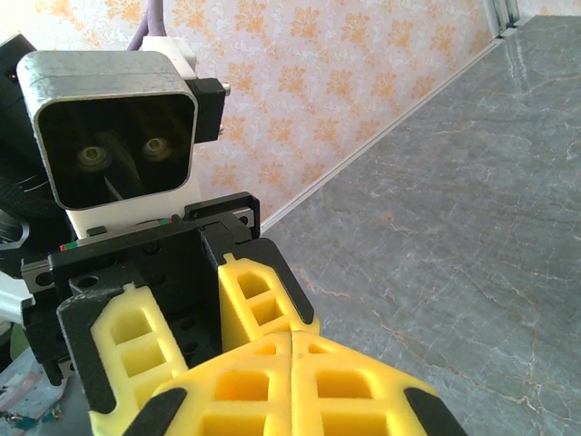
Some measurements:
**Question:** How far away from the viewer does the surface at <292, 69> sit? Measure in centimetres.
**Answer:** 63.7 centimetres.

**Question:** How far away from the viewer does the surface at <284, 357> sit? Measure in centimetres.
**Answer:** 7.5 centimetres.

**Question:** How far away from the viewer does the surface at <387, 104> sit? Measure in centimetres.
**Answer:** 72.1 centimetres.

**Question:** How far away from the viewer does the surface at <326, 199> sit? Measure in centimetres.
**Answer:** 62.4 centimetres.

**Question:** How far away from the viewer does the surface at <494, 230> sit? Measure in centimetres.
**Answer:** 40.3 centimetres.

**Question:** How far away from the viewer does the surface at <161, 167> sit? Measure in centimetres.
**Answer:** 11.9 centimetres.

